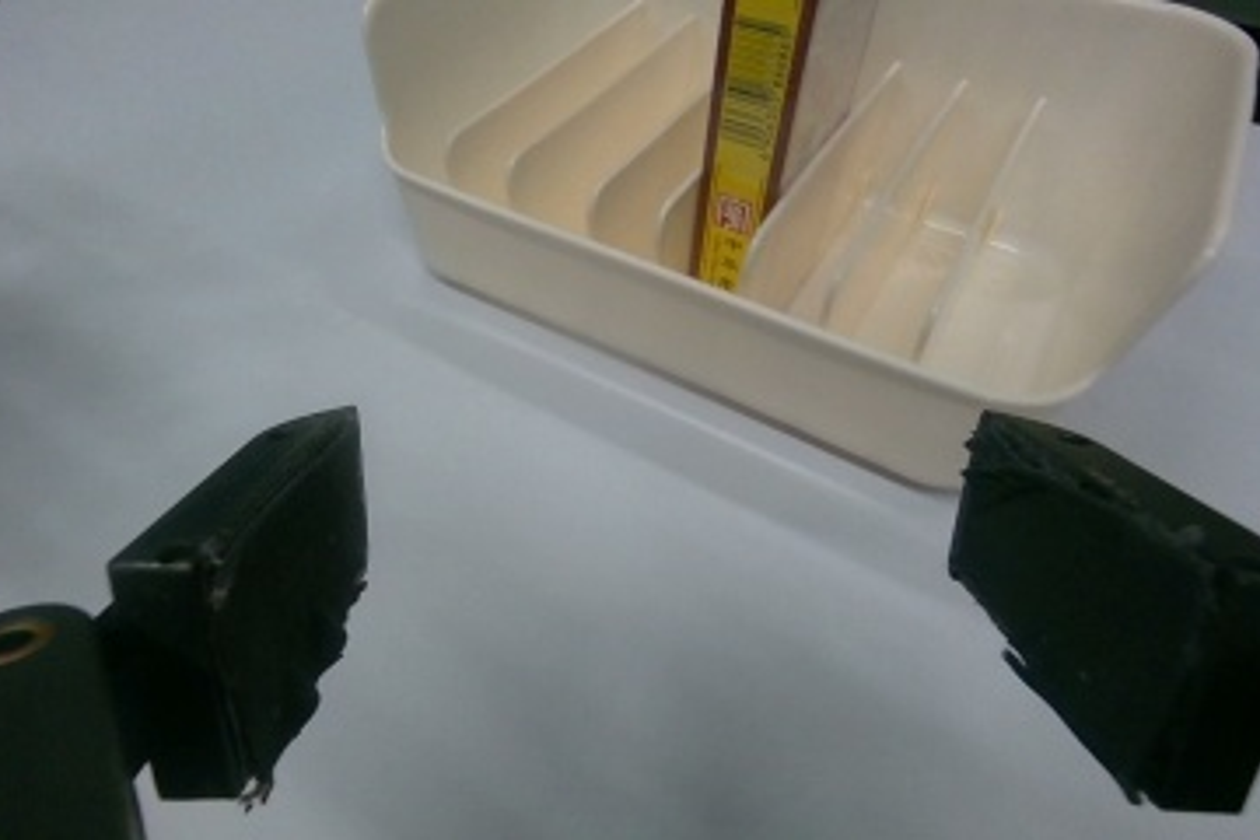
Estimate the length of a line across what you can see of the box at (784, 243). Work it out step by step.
Real size ≈ 22.1 cm
Edge pixels: (418, 243), (1219, 243)
Size in pixels = 1219 - 418 = 801 px
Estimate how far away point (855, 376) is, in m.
0.20
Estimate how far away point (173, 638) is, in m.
0.06
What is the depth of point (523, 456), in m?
0.23
